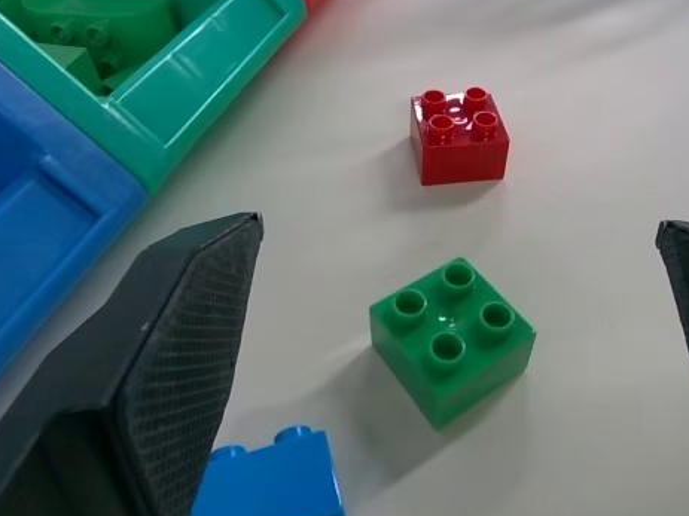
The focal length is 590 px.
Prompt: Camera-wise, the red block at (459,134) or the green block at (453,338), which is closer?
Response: the green block

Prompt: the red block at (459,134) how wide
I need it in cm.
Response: approximately 3.3 centimetres

